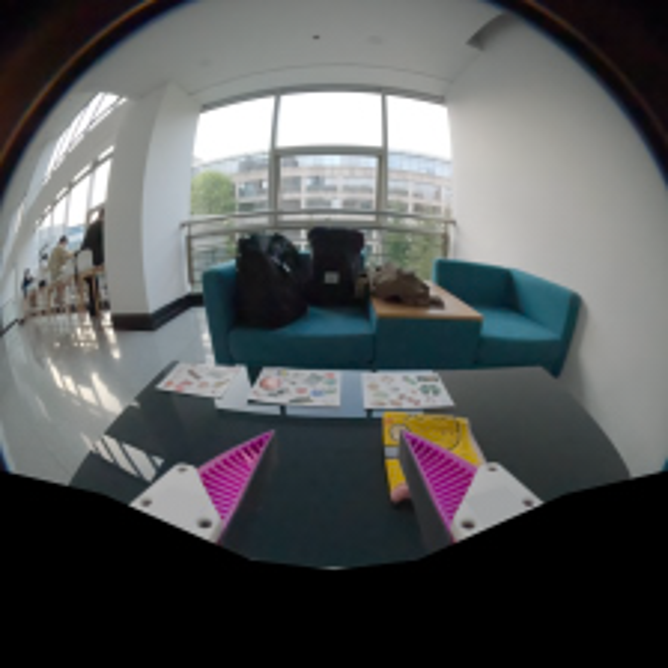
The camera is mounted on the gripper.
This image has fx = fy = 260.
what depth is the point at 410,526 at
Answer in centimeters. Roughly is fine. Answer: 28 centimeters.
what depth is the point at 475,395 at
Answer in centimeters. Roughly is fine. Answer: 57 centimeters.
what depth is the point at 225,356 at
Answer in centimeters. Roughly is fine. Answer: 106 centimeters.
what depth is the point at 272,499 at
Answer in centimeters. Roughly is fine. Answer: 32 centimeters.
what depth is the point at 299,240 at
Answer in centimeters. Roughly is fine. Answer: 292 centimeters.
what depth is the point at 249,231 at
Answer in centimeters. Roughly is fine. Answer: 286 centimeters.
